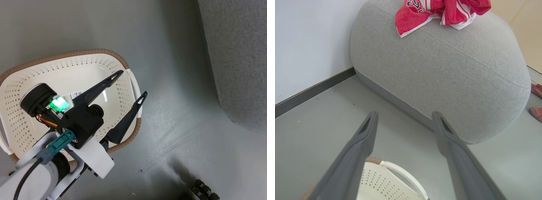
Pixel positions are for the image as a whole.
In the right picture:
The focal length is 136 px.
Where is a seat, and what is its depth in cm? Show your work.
Pixel: (447, 72)
Endpoints: (354, 22), (528, 99)
Size in the image = √((528 - 354)² + (99 - 22)²) = 190 px
Physical size ≈ 51.6 cm
Depth = focal length × physical size / size in the image = 136 × 51.6 / 190 = 36.9 cm
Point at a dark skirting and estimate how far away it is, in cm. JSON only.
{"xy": [299, 97], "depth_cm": 43.3}
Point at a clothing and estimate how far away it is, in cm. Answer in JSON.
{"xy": [441, 8], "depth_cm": 32.9}
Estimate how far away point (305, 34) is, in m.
0.35
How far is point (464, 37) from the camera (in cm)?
33.1
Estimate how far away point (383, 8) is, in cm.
35.9
